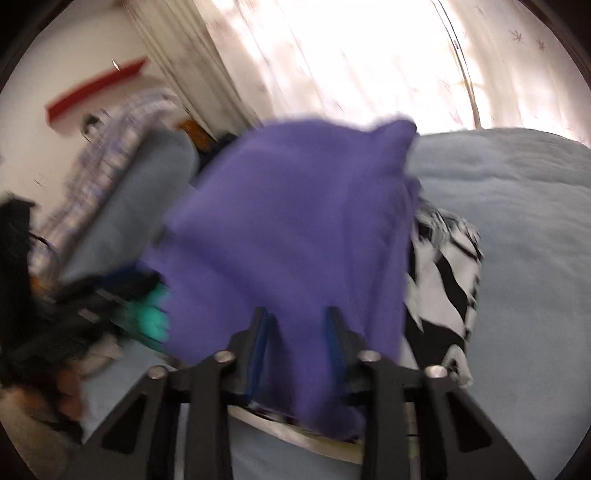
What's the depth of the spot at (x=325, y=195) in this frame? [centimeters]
Roughly 16.5 centimeters from the viewpoint.
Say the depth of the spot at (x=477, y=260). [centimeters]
Roughly 15.8 centimeters from the viewpoint.
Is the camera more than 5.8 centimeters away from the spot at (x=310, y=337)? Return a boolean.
true
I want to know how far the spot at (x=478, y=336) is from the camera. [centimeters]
About 19.9 centimeters from the camera.
